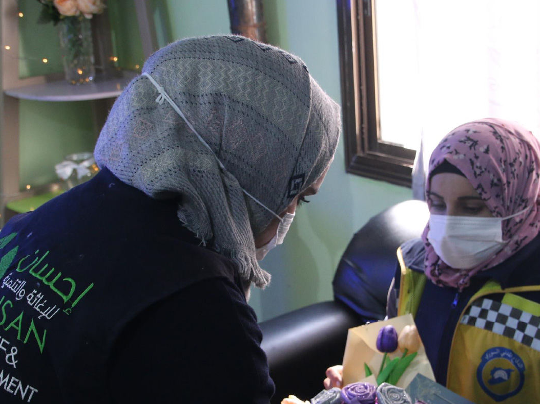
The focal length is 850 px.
sensor-to-white face mask @ [466, 239] distance (cm): 114.6
